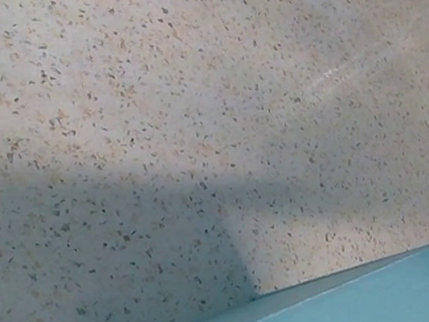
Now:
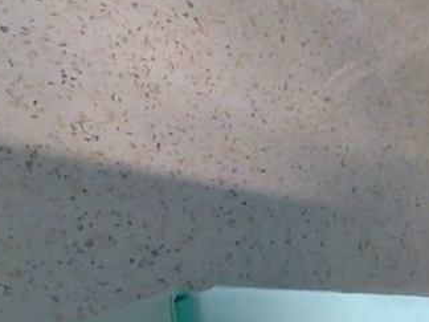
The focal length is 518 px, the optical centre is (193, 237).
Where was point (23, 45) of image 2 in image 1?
[5, 48]
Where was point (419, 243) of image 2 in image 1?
[385, 236]
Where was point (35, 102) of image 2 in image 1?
[16, 100]
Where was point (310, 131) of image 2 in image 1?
[280, 130]
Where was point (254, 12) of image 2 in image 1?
[227, 18]
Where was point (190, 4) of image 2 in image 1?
[164, 10]
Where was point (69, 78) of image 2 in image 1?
[48, 78]
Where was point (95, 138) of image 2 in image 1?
[72, 133]
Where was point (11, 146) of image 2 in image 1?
out of view
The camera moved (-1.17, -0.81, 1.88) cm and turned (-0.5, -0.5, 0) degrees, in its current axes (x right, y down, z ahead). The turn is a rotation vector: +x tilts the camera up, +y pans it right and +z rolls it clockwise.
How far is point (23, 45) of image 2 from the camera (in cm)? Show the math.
In image 1: (5, 48)
Lens distortion: small
Corrected for the turn = (5, 48) rotated by (0.5, 0.5, 0) degrees = (10, 43)
Shift in x = 10 - 23 = -13 px
Pixels from centre = 10 - 193 = -183 px
Depth = (focal length × move right - pixels from centre × move ahead) / shift = (518 × (-1.17) - (-183) × 1.88) / (-13) = (-606.06 - (-344.04)) / (-13) = -262.02 / (-13) = 20.2 cm
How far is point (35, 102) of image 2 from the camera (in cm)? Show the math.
In image 1: (16, 100)
Lens distortion: small
Corrected for the turn = (16, 100) rotated by (0.5, 0.5, 0) degrees = (21, 96)
Shift in x = 21 - 35 = -14 px
Pixels from centre = 21 - 193 = -172 px
Depth = (focal length × move right - pixels from centre × move ahead) / shift = (518 × (-1.17) - (-172) × 1.88) / (-14) = (-606.06 - (-323.36)) / (-14) = -282.7 / (-14) = 20.2 cm
